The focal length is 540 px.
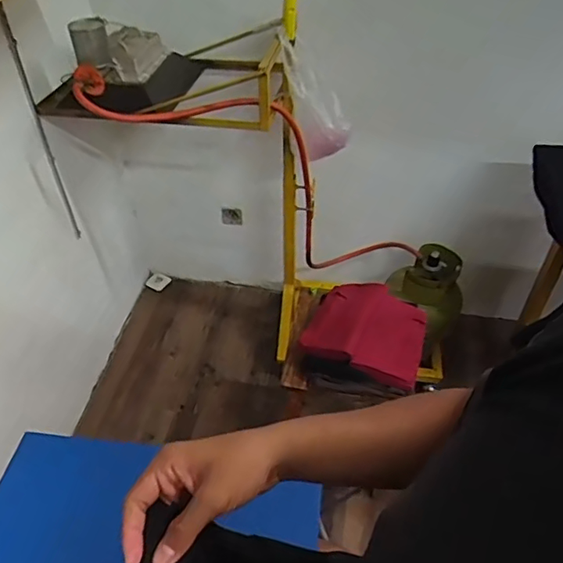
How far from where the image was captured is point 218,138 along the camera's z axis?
1654mm

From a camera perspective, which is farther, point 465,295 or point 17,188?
point 465,295

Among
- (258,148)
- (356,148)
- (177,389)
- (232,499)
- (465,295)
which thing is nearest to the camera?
(232,499)

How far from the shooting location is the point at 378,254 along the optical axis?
2076 millimetres

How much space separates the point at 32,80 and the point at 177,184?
646 millimetres

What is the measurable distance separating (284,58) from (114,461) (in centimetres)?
100.5

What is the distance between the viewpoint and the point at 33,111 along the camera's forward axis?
1326mm

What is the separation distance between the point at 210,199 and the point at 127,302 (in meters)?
0.519

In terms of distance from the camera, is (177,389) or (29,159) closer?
(29,159)

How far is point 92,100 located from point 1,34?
0.229 metres

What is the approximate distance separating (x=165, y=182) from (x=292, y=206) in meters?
0.508

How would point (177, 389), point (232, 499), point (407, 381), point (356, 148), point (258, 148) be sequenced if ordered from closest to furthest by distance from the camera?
point (232, 499) < point (407, 381) < point (356, 148) < point (258, 148) < point (177, 389)

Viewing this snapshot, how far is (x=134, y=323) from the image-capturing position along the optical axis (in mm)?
2078

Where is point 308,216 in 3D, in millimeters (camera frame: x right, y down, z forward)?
(85, -202, 1705)

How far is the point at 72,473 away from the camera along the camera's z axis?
0.843 metres

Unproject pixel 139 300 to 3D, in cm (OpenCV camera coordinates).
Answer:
(-56.5, 7.6, 216.2)

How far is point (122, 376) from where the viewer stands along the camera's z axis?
6.161 ft

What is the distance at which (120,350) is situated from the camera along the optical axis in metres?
1.970

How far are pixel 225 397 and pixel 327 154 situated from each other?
2.883 feet

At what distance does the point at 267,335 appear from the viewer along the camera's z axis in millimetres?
2050

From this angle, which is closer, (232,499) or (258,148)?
(232,499)

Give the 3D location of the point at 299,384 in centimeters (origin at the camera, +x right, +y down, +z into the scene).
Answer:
(4.2, 24.3, 128.4)

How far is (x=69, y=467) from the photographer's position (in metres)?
0.845
